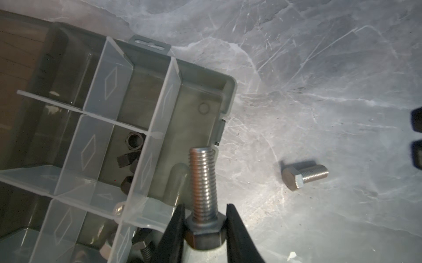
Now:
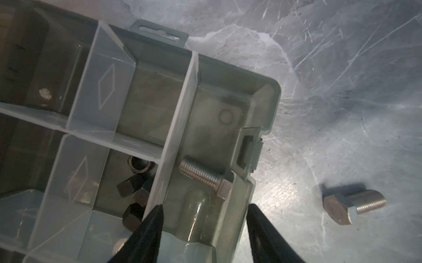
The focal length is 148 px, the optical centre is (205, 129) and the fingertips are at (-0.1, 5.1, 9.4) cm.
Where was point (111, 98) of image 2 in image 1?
[114, 92]
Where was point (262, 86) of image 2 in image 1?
[225, 83]
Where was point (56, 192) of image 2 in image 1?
[74, 155]
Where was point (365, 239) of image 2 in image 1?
[317, 206]
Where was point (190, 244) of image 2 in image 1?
[176, 208]
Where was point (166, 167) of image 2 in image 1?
[154, 142]
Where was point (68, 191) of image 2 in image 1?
[81, 158]
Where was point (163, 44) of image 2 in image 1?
[152, 52]
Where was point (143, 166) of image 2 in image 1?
[137, 145]
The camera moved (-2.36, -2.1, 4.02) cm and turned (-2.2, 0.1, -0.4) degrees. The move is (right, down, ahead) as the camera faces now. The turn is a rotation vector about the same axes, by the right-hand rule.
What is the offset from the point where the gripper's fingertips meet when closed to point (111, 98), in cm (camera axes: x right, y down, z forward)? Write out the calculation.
Same point in image 1: (114, 92)
Lens distortion: small, but non-square pixels can throw off triangulation
Estimated depth ≈ 12.7 cm
Right of the camera ≈ -8.1 cm
Down from the camera ≈ -2.5 cm
From the fingertips = (right, down, depth) − fingertips = (-8.1, -2.5, 12.7) − (-0.1, 5.1, 9.4) = (-8.0, -7.6, 3.3) cm
Would closing now pinch that exact spot? no
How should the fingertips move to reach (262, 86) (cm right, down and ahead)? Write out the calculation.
Same point in image 1: (225, 83)
Lens distortion: small
Without the rotation = (225, 83) rotated by (2.2, -0.1, 0.4) degrees = (225, 77)
Shift in x = 225 − 262 = -37 px
Pixels from centre = 225 − 205 = 20 px
Depth = (focal length × move right − pixels from centre × move ahead) ÷ shift = (148 × (-2.36) − 20 × 4.02) ÷ (-37) = (-349.28 − 80.4) ÷ (-37) = -429.68 ÷ (-37) = 11.6 cm
Right of the camera ≈ 4.4 cm
Down from the camera ≈ -3.1 cm
From the fingertips = (right, down, depth) − fingertips = (4.4, -3.1, 11.6) − (-0.1, 5.1, 9.4) = (4.5, -8.2, 2.2) cm
Would closing now pinch that exact spot? no
